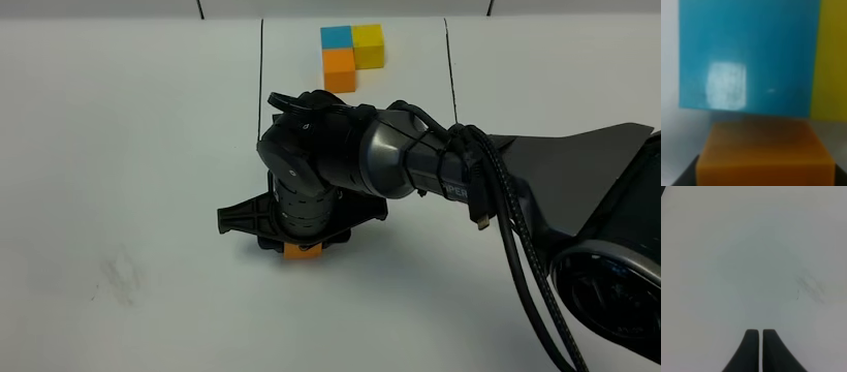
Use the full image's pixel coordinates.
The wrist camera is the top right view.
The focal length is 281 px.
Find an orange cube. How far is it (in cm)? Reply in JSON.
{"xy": [764, 162], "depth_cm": 9.1}
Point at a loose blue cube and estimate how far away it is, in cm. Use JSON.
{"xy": [747, 45], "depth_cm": 8.7}
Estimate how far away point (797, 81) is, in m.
0.09
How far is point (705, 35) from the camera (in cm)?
8.7
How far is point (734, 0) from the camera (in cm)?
8.5
